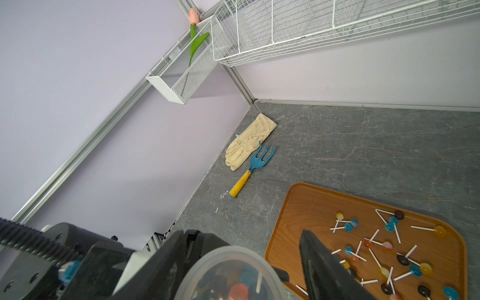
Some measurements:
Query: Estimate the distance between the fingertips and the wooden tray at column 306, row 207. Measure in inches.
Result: 15.1 in
